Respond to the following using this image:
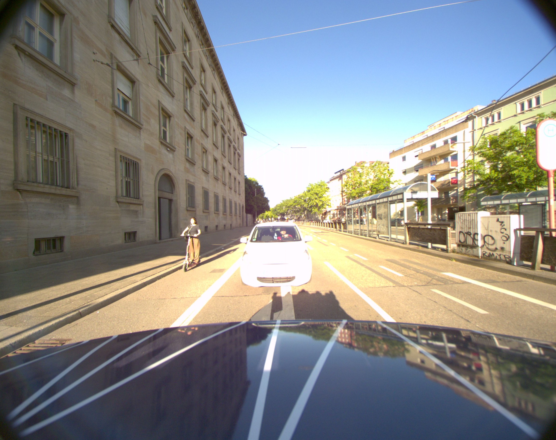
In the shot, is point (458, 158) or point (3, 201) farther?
point (458, 158)

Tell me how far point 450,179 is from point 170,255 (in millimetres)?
38428

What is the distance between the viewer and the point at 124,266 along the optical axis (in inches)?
270

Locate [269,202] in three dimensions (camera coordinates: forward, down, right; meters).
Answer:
(61.61, -6.22, -2.97)

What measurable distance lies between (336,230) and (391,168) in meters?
28.9

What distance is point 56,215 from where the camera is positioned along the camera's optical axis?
6.52 meters

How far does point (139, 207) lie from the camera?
1034 cm

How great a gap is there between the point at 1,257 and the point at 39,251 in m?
0.94

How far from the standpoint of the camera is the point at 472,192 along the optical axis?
76.2 feet

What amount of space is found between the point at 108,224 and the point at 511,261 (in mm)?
14026

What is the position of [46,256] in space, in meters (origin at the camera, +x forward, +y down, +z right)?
(6.40, 1.12, -7.61)

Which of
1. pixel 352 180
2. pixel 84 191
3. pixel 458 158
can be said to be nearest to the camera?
pixel 84 191

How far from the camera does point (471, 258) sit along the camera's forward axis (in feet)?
20.6

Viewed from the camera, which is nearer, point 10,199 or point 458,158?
point 10,199

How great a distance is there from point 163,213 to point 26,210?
713 cm

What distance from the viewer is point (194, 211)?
1669cm

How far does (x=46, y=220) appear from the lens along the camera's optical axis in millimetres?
6244

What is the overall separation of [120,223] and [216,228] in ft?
44.9

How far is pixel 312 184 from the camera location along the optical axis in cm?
6735

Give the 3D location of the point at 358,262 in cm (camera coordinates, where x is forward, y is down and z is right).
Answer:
(721, 149, 295)

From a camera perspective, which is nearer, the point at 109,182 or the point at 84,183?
the point at 84,183

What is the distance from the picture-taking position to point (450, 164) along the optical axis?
29878mm

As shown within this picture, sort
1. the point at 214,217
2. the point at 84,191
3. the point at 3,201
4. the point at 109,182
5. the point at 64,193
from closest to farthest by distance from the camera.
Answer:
1. the point at 3,201
2. the point at 64,193
3. the point at 84,191
4. the point at 109,182
5. the point at 214,217
